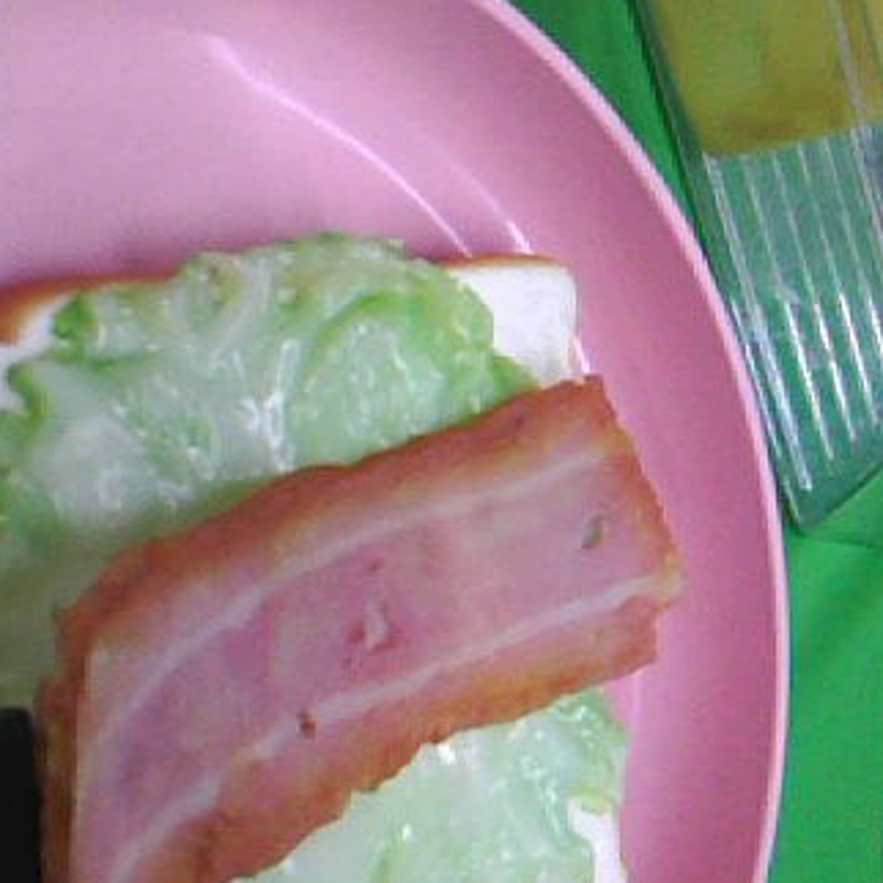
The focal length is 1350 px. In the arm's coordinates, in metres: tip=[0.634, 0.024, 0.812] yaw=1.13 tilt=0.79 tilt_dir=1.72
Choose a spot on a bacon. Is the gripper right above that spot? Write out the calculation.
Bacon: pixel (267, 654)
Spot straight below the gripper: (157, 714)
Error right in the image ≈ 0.010 m
Error up in the image ≈ 0.008 m
Image right, in the arm's axes = (cos(yaw), sin(yaw)) = (cos(1.13), sin(1.13)) = (0.427, 0.904)
Image up, in the arm's axes = (-sin(yaw), cos(yaw)) = (-0.904, 0.427)
Move = error right × image right + error up × image up = 0.010 × (0.427, 0.904) + 0.008 × (-0.904, 0.427) = (-0.003, 0.012) m
Target = tip + move = (0.634, 0.024) + (-0.003, 0.012) = (0.631, 0.036) m
Length of the move = √((-0.003)² + 0.012²) = 0.012 m
Lined up (within 0.02 m)? 0.012 < 0.02, so yes
